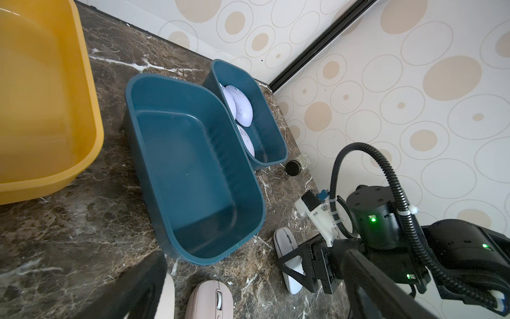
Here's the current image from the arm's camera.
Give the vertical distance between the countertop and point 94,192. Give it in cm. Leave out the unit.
0.0
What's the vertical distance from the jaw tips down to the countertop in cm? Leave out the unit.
17.8
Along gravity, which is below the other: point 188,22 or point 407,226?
point 188,22
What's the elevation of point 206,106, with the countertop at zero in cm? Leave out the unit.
4.2
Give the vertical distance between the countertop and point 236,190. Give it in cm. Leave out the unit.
2.2
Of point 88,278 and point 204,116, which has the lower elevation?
point 88,278
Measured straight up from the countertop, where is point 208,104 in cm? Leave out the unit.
4.7
